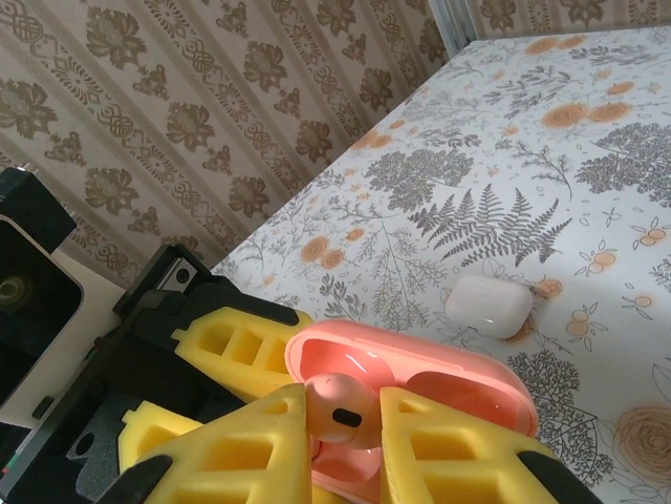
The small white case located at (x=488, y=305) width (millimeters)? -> 57 mm
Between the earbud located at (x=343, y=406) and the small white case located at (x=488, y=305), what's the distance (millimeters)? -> 237 mm
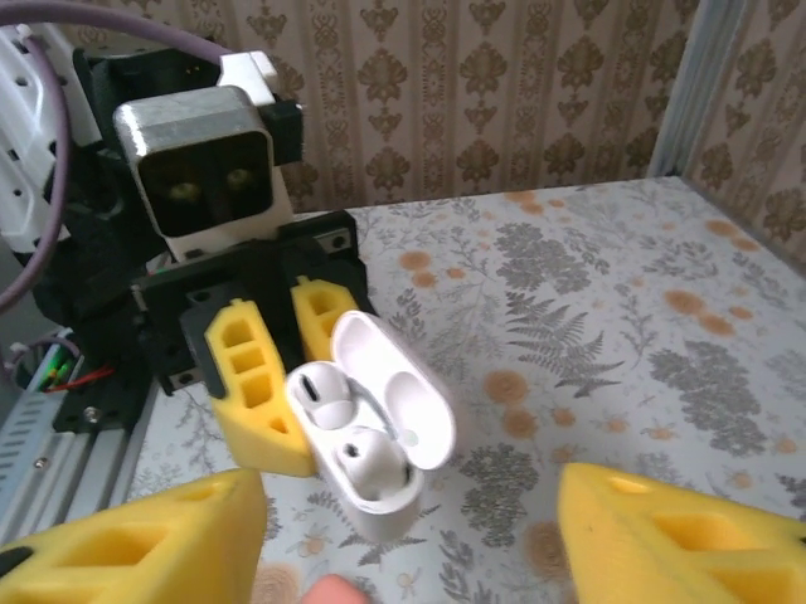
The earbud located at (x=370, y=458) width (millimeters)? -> 16 mm
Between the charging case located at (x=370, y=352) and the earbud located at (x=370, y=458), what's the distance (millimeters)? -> 36 mm
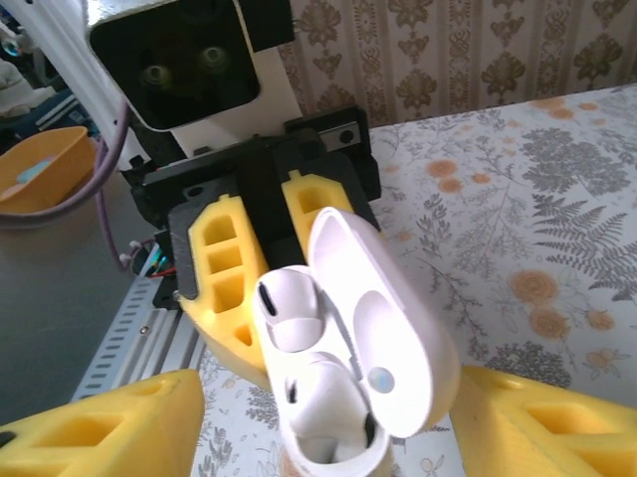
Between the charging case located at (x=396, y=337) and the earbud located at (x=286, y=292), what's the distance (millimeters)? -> 32 mm
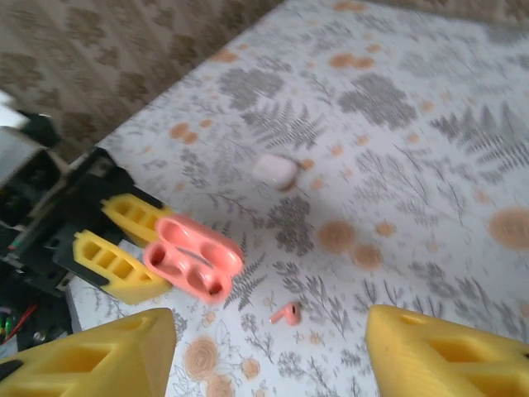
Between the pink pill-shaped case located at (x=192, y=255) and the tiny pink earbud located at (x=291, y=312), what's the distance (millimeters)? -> 155 mm
